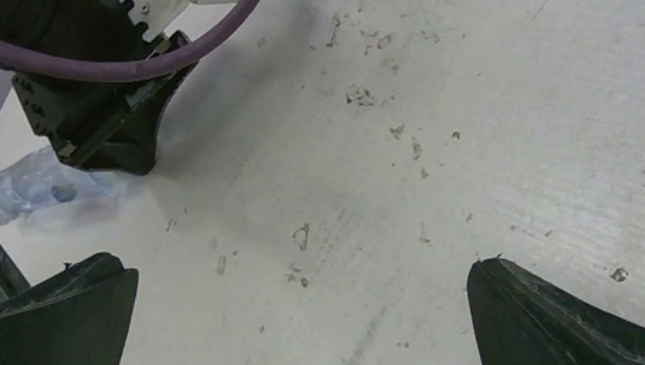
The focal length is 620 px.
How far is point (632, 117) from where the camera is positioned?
0.772 ft

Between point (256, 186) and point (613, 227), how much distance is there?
0.637ft

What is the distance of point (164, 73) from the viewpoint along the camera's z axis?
0.32 m

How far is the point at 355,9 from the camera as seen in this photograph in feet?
1.16

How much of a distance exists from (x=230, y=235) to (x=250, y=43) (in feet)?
0.43

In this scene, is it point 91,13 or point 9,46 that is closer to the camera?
point 9,46

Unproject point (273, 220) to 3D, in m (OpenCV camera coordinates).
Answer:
(-0.027, 0.021, 0.338)

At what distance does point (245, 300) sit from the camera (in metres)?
0.33

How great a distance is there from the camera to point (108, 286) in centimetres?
13.1

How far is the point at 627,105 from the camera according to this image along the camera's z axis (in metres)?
0.24

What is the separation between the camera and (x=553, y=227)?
240 mm

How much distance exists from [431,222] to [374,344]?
6.0cm

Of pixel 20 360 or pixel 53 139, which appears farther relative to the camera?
pixel 53 139

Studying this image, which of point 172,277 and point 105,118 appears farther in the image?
point 172,277

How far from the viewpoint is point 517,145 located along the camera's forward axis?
0.26 m

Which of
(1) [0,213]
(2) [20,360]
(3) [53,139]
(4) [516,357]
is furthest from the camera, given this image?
(1) [0,213]

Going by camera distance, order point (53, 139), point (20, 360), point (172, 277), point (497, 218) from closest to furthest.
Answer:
point (20, 360) < point (497, 218) < point (53, 139) < point (172, 277)

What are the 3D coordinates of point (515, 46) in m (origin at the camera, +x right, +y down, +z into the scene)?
(0.086, -0.061, 0.278)

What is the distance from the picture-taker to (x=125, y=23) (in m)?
0.33

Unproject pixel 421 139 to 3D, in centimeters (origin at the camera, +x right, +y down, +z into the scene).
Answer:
(4.7, -2.0, 29.4)

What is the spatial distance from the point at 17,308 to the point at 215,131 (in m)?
0.30

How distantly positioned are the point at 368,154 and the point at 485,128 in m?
0.06

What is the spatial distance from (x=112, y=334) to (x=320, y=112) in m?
0.23
